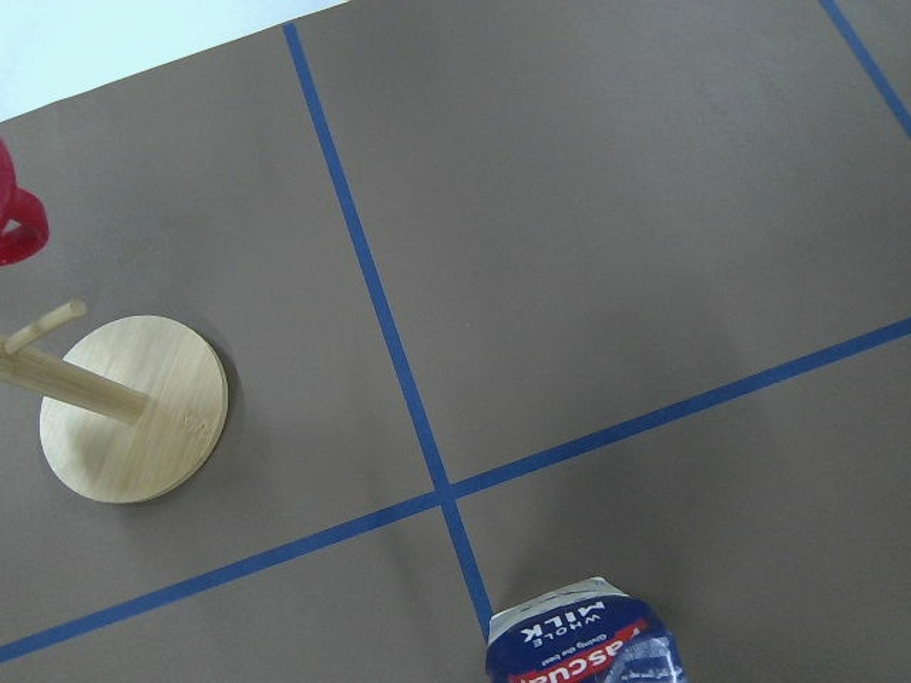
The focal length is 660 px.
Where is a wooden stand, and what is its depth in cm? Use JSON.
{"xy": [134, 406], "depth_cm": 44.2}
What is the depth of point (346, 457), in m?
0.45
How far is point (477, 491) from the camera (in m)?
0.43
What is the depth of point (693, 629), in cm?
39.9
